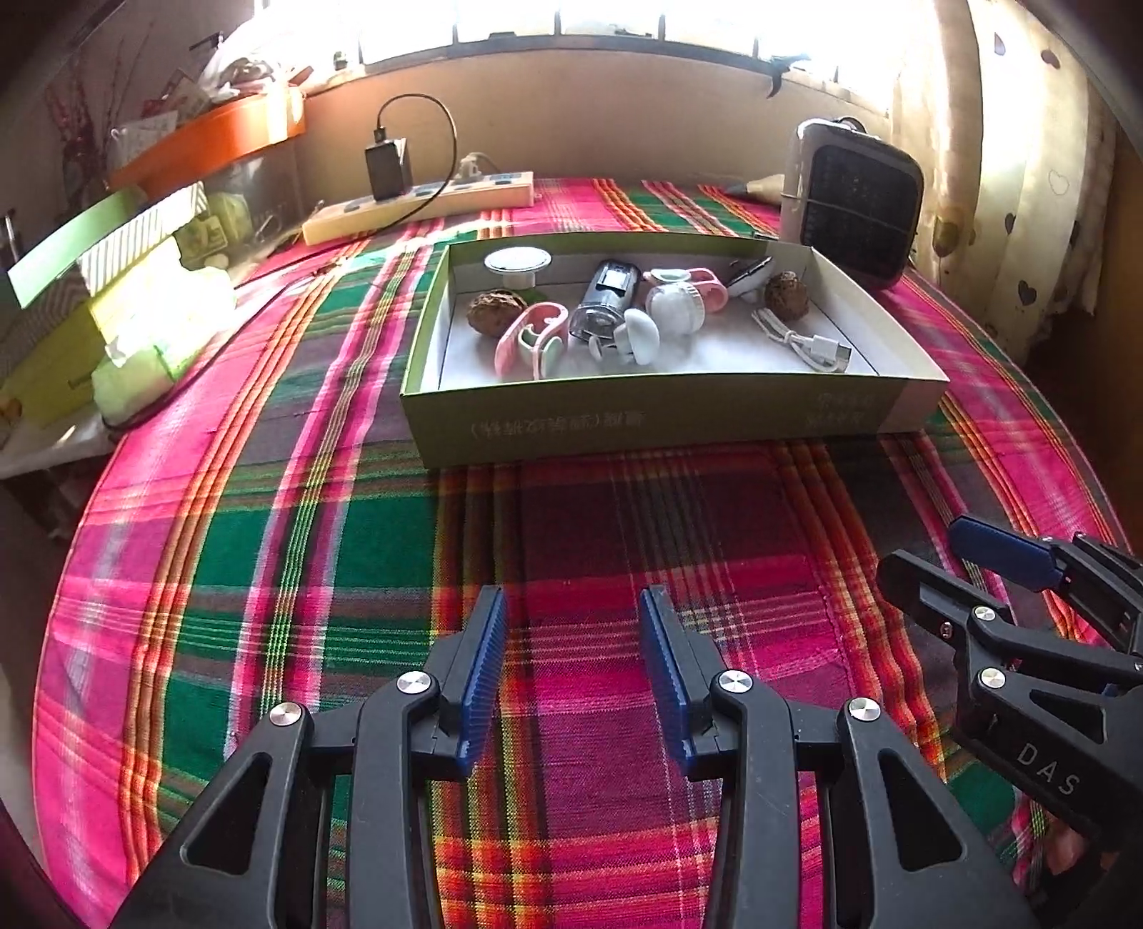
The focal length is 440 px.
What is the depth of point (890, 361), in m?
0.189
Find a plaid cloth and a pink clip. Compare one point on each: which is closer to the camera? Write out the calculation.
Plaid cloth: at (268, 547), depth: about 14.1 cm
Pink clip: at (529, 343), depth: about 19.2 cm
Depths: 14.1 < 19.2
Answer: plaid cloth
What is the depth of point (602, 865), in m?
0.082
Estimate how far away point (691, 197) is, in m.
0.423
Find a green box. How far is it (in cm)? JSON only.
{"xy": [641, 408], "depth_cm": 14.6}
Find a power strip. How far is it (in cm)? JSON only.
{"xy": [498, 191], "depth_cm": 36.1}
